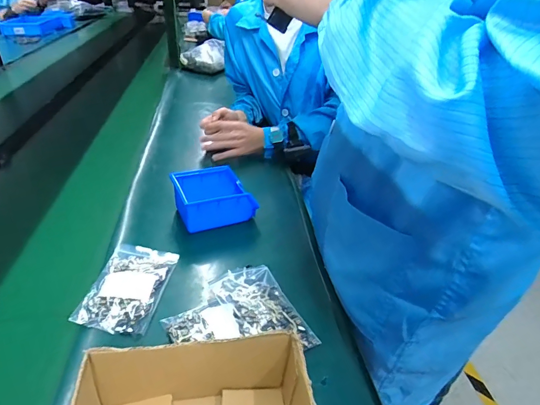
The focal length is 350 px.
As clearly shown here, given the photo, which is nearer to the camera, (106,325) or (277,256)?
(106,325)

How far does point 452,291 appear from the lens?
14.38 inches

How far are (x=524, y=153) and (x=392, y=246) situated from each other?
210mm

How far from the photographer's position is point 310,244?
0.63 metres

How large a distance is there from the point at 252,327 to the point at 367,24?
369mm

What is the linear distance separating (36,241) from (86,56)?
186.5 cm

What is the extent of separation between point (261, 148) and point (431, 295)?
0.59m

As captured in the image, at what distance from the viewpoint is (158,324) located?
46.4 cm

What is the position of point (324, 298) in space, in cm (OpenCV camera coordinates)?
(8.2, 14.6, 53.7)

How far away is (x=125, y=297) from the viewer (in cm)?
48.5

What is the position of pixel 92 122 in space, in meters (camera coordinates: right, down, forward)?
(-0.603, -0.273, 1.196)

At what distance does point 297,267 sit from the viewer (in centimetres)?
58.2

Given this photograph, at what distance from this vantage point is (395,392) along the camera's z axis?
0.52 m

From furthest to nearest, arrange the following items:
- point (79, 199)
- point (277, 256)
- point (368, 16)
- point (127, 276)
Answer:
point (79, 199) → point (277, 256) → point (127, 276) → point (368, 16)

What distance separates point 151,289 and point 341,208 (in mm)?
291

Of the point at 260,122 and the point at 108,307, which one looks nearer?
the point at 108,307

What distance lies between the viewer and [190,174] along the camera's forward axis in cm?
69.2

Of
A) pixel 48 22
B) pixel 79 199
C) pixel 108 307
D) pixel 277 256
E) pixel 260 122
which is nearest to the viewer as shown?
pixel 108 307

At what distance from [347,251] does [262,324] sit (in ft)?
0.48

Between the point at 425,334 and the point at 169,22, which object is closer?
the point at 425,334

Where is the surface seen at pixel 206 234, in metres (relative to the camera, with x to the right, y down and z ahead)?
(-0.117, 0.058, 0.652)

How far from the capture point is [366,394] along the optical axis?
1.348 feet

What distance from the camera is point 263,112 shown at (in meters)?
1.07
